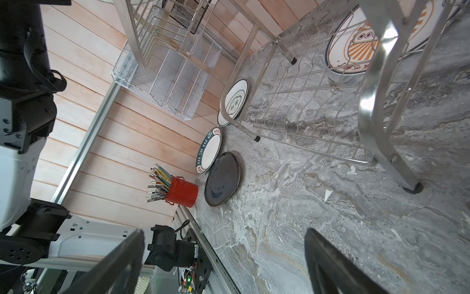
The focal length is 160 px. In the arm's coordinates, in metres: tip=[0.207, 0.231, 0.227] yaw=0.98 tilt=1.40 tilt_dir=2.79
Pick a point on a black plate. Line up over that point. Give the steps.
Black plate: at (222, 181)
Going straight down, the gripper lands at: (379, 279)
Gap right in the image ≈ -0.273 m
Gap up in the image ≈ 0.267 m
Image right, in the arm's axes = (cos(yaw), sin(yaw)) = (cos(0.98), sin(0.98)) = (0.557, 0.830)
Image up, in the arm's axes = (-sin(yaw), cos(yaw)) = (-0.830, 0.557)
Move = gap right × image right + gap up × image up = -0.273 × (0.557, 0.830) + 0.267 × (-0.830, 0.557) = (-0.374, -0.078) m
New position = tip + move = (0.207, 0.231) + (-0.374, -0.078) = (-0.167, 0.153) m
Length of the move = √((-0.374)² + (-0.078)²) = 0.382 m
Lined up before moving (within 0.02 m)? 0.382 ≥ 0.02, so no
